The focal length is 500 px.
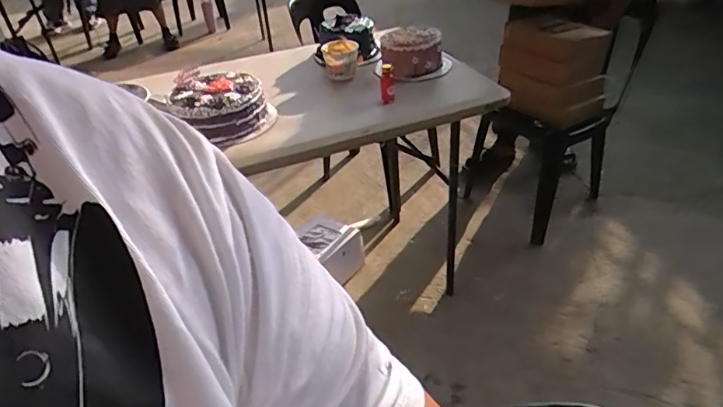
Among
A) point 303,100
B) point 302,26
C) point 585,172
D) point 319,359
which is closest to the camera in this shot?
point 319,359

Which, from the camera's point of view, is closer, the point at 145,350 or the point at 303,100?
the point at 145,350

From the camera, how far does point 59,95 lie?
0.572 ft

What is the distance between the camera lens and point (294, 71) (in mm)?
1327

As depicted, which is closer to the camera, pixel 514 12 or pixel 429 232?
pixel 514 12

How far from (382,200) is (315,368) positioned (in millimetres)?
1720

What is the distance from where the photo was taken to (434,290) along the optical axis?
5.224 feet

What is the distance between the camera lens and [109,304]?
0.513 feet

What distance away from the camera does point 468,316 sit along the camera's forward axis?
152.5 centimetres

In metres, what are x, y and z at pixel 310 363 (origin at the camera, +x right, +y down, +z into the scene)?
(-0.022, 0.070, 0.219)

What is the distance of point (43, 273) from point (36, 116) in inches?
2.07

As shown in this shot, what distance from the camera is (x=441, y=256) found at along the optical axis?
5.715 ft

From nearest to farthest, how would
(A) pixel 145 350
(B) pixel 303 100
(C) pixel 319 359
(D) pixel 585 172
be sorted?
(A) pixel 145 350 → (C) pixel 319 359 → (B) pixel 303 100 → (D) pixel 585 172

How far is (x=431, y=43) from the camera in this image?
1.200 m

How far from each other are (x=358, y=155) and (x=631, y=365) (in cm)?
125.8

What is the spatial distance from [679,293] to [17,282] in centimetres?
173.3

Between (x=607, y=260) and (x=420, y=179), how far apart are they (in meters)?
0.740

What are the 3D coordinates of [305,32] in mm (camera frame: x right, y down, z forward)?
(-193, -594, 1741)

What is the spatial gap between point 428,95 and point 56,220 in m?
1.045

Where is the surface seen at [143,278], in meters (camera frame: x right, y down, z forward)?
(-0.070, 0.024, 0.161)

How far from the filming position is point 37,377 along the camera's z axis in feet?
0.449

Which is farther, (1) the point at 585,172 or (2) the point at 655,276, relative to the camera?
(1) the point at 585,172

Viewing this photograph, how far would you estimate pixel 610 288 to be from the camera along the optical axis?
61.66 inches
